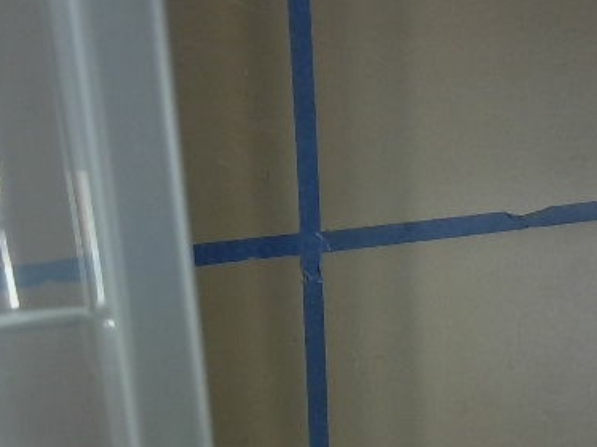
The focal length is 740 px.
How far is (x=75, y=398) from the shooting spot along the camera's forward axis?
1.023 feet

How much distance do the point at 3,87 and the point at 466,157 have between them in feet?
0.666

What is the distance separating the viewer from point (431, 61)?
339 mm

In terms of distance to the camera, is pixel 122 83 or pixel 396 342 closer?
pixel 122 83

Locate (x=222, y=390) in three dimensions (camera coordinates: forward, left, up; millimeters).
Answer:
(334, 35, -76)

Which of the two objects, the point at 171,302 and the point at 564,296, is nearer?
the point at 171,302

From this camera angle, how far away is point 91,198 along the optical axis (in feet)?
0.999

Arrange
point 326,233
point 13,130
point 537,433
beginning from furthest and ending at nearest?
point 537,433
point 326,233
point 13,130

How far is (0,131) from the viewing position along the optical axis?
290mm

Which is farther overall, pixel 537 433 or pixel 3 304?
pixel 537 433

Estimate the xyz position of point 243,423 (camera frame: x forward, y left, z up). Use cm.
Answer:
(34.0, 2.6, -9.4)

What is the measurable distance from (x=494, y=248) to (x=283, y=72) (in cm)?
13.5

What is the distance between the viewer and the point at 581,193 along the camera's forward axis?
1.232 feet

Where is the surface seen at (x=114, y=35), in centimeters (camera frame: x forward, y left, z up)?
(29.8, 7.2, 7.3)

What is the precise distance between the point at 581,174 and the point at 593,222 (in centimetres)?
2.7

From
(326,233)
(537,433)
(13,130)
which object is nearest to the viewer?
(13,130)

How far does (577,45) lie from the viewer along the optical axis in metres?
0.360

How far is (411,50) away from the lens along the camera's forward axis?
335mm

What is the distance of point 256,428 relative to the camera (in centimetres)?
34.2

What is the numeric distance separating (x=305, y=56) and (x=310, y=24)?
0.043ft

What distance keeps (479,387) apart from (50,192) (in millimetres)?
229

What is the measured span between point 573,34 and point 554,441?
0.696 feet

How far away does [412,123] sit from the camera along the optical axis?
341mm
